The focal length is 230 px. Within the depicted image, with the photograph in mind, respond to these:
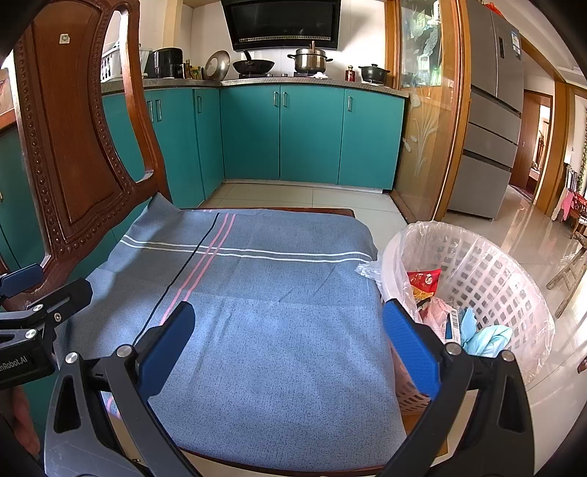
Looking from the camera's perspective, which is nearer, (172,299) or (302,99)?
(172,299)

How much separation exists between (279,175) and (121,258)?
1366mm

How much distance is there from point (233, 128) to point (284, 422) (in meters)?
1.588

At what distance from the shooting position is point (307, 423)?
0.443 ft

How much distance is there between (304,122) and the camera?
1334 mm

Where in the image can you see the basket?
(514,279)

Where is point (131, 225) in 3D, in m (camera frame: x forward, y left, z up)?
(0.362, 0.309, 0.024)

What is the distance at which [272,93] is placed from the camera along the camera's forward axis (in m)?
1.236

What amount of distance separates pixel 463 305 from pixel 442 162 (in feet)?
2.704

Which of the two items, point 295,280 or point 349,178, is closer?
point 295,280

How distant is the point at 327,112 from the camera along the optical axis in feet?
4.195

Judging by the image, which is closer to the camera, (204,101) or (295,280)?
(295,280)

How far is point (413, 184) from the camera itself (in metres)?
1.192

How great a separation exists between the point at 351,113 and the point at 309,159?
433 mm

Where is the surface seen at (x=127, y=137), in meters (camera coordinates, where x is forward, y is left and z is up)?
(0.582, 0.573, 0.354)

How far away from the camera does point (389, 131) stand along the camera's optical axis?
50.94 inches

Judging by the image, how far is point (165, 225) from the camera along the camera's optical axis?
38.9cm

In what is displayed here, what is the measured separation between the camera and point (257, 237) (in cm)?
35.0

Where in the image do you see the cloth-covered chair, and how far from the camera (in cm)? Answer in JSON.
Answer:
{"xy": [257, 294], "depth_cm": 25.9}
